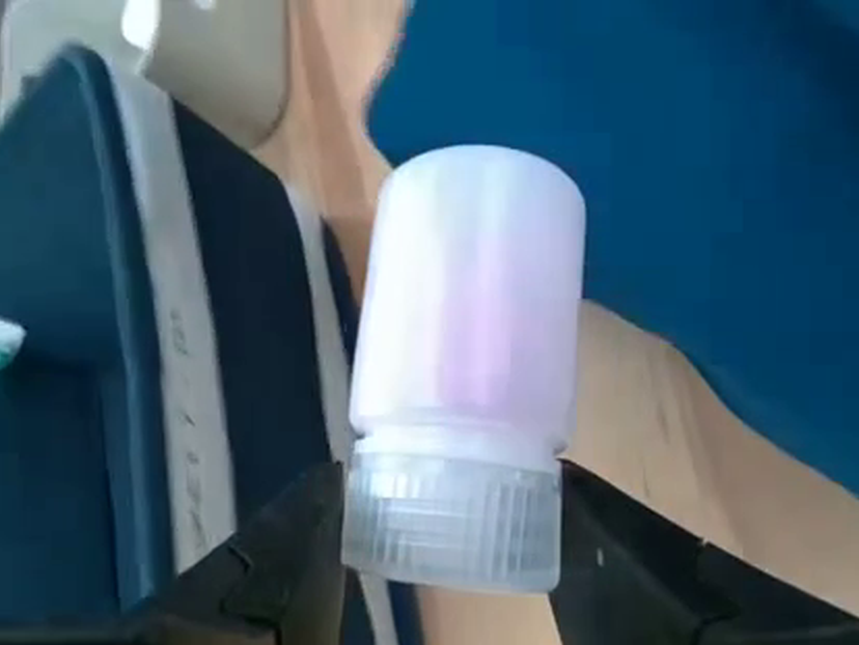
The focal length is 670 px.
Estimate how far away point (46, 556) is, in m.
0.406
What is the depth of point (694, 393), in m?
0.202
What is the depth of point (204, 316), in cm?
20.8
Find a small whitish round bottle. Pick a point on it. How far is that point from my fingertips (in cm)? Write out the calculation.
Where the fingertips would meet: at (445, 497), depth: about 11.0 cm
Small whitish round bottle: at (465, 291), depth: about 9.1 cm
Ahead = object depth - fingertip depth = 9.1 - 11.0 = -1.9 cm
Right of the fingertips: about 0.1 cm
Down from the fingertips: about -3.1 cm
Straight-line distance = sqrt(ahead^2 + right^2 + down^2) = sqrt((-1.9)^2 + 0.1^2 + (-3.1)^2) = 3.6 cm
